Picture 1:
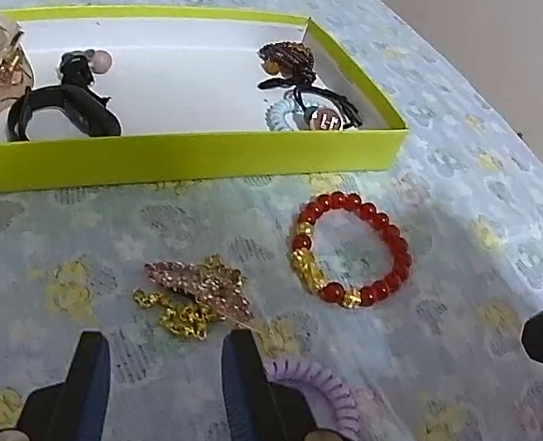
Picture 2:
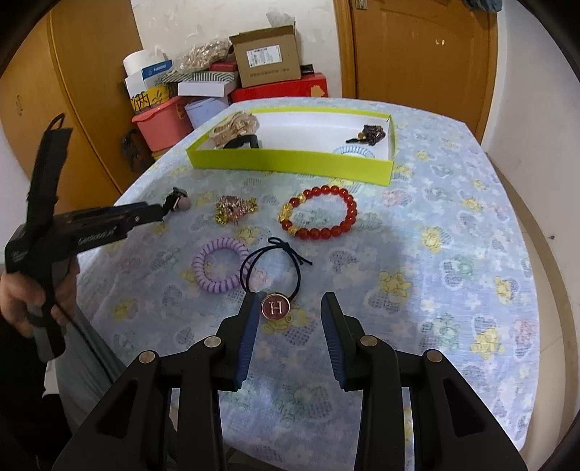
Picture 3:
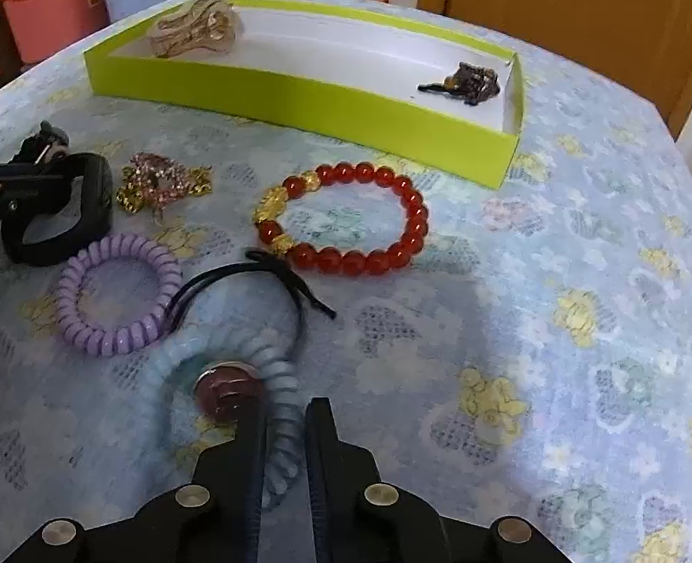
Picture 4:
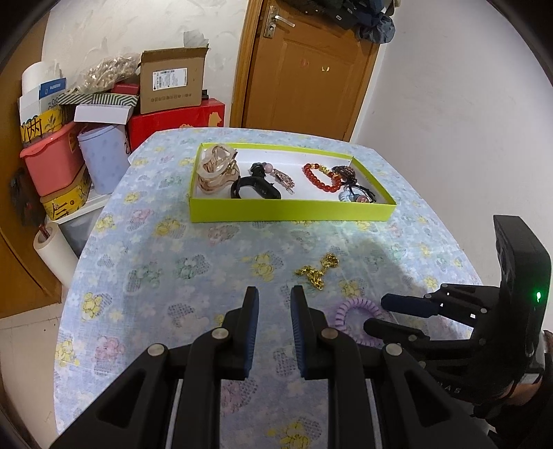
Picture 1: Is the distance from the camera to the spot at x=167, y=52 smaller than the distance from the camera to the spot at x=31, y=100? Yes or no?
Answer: No.
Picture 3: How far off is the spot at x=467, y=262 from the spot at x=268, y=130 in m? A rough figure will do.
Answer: 0.13
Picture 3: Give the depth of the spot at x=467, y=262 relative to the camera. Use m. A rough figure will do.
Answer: 0.18
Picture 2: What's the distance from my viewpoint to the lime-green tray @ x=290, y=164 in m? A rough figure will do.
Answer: 0.24
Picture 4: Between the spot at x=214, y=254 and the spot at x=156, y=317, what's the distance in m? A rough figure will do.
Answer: 0.08
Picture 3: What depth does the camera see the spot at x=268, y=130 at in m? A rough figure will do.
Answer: 0.22
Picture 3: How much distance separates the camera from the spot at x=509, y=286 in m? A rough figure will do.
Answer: 0.17
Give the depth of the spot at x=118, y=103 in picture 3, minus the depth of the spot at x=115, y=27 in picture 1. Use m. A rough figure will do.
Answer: -0.09
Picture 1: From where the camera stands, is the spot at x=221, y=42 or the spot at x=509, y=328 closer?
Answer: spot at x=509, y=328
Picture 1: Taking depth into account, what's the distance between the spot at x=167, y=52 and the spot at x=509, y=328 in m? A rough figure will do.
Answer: 0.29
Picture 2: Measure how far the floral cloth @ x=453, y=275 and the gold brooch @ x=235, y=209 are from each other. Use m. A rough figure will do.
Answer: 0.22
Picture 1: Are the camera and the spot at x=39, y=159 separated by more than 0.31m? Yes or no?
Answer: No.
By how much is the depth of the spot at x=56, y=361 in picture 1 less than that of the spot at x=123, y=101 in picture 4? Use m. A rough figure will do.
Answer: 0.28
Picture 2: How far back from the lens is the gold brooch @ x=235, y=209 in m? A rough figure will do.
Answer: 0.23
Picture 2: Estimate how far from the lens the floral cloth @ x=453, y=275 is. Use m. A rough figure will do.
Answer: 0.15
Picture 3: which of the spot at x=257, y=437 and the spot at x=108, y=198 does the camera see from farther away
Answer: spot at x=108, y=198
